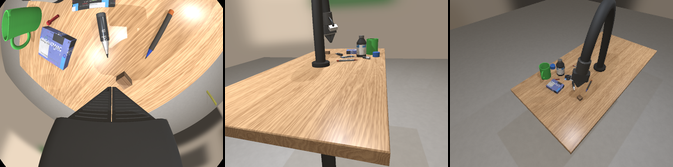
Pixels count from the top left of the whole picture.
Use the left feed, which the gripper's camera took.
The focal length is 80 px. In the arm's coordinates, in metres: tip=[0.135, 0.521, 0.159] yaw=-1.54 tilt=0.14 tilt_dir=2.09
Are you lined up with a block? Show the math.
Block: at (124, 80)
Going straight down, the gripper lands at: (116, 65)
Error right in the picture ≈ 0.018 m
Error up in the picture ≈ -0.023 m
Picture right, in the arm's axes = (cos(yaw), sin(yaw)) = (cos(-1.54), sin(-1.54)) = (0.031, -1.000)
Picture up, in the arm's axes = (-sin(yaw), cos(yaw)) = (1.000, 0.031)
Move = error right · picture right + error up · picture up = 0.018 · (0.031, -1.000) + (-0.023) · (1.000, 0.031) = (-0.022, -0.019) m
Goal = tip + move = (0.135, 0.521) + (-0.022, -0.019) = (0.113, 0.502) m
Length of the move = √((-0.022)² + (-0.019)²) = 0.029 m
Lined up (within 0.02 m)? 0.029 ≥ 0.02, so no
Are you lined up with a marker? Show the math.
Marker: at (103, 31)
Going straight down, the gripper lands at: (116, 65)
Error right in the picture ≈ -0.023 m
Error up in the picture ≈ 0.072 m
Picture right, in the arm's axes = (cos(yaw), sin(yaw)) = (cos(-1.54), sin(-1.54)) = (0.031, -1.000)
Picture up, in the arm's axes = (-sin(yaw), cos(yaw)) = (1.000, 0.031)
Move = error right · picture right + error up · picture up = -0.023 · (0.031, -1.000) + 0.072 · (1.000, 0.031) = (0.071, 0.025) m
Goal = tip + move = (0.135, 0.521) + (0.071, 0.025) = (0.206, 0.546) m
Length of the move = √(0.071² + 0.025²) = 0.075 m
Lined up (within 0.02 m)? 0.075 ≥ 0.02, so no
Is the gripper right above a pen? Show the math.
Pen: at (160, 32)
Going straight down, the gripper lands at: (116, 65)
Error right in the picture ≈ 0.077 m
Error up in the picture ≈ 0.081 m
Picture right, in the arm's axes = (cos(yaw), sin(yaw)) = (cos(-1.54), sin(-1.54)) = (0.031, -1.000)
Picture up, in the arm's axes = (-sin(yaw), cos(yaw)) = (1.000, 0.031)
Move = error right · picture right + error up · picture up = 0.077 · (0.031, -1.000) + 0.081 · (1.000, 0.031) = (0.083, -0.074) m
Goal = tip + move = (0.135, 0.521) + (0.083, -0.074) = (0.218, 0.447) m
Length of the move = √(0.083² + (-0.074)²) = 0.111 m
Lined up (within 0.02 m)? 0.111 ≥ 0.02, so no
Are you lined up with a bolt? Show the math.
Bolt: at (52, 20)
Going straight down, the gripper lands at: (116, 65)
Error right in the picture ≈ -0.138 m
Error up in the picture ≈ 0.116 m
Picture right, in the arm's axes = (cos(yaw), sin(yaw)) = (cos(-1.54), sin(-1.54)) = (0.031, -1.000)
Picture up, in the arm's axes = (-sin(yaw), cos(yaw)) = (1.000, 0.031)
Move = error right · picture right + error up · picture up = -0.138 · (0.031, -1.000) + 0.116 · (1.000, 0.031) = (0.112, 0.142) m
Goal = tip + move = (0.135, 0.521) + (0.112, 0.142) = (0.247, 0.663) m
Length of the move = √(0.112² + 0.142²) = 0.181 m
Lined up (within 0.02 m)? 0.181 ≥ 0.02, so no
